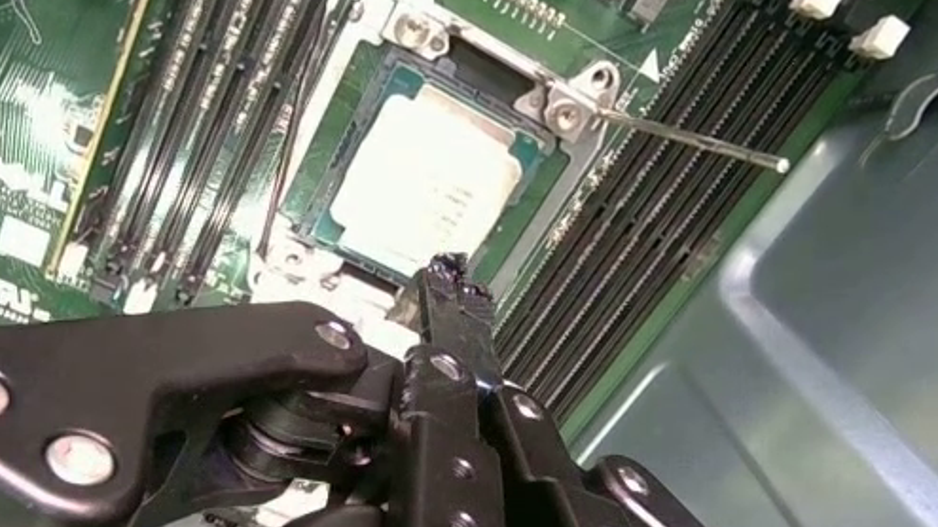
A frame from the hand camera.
Looking through the camera, the cpu is about 20.2 cm away.
The real width of the cpu is roughly 4.3 cm.
